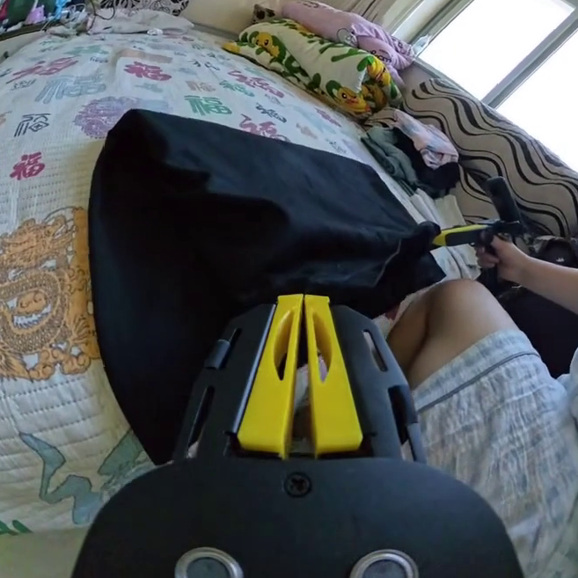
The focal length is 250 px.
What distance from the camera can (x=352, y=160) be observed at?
50.3cm

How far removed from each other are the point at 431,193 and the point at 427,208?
15.5 centimetres

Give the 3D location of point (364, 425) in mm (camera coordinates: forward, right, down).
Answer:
(62, 21, 39)

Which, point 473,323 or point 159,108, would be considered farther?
point 159,108

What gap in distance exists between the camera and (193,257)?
0.681ft

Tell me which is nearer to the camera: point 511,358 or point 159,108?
point 511,358

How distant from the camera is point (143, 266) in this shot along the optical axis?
179 millimetres

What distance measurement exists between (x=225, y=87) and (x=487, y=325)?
27.36 inches

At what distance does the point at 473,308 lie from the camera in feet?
0.795

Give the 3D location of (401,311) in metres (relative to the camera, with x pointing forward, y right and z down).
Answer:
(0.352, 0.171, 0.035)

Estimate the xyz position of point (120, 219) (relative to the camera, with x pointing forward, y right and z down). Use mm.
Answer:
(185, -148, -61)

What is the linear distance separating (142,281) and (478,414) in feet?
0.937

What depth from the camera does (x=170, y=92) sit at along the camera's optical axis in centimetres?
35.6

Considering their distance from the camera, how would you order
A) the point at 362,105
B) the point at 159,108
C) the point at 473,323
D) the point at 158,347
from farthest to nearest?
1. the point at 362,105
2. the point at 159,108
3. the point at 473,323
4. the point at 158,347

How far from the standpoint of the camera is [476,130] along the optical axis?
2.269ft

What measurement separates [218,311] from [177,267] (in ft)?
0.167

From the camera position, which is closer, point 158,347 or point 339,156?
point 158,347

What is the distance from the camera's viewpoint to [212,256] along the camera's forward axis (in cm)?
20.8

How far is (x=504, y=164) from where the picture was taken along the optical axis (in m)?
0.640

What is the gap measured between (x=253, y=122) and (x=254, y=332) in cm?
47.2

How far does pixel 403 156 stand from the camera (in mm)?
705

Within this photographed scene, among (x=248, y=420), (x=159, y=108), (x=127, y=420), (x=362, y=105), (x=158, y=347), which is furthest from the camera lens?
(x=362, y=105)

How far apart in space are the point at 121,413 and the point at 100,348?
44 millimetres
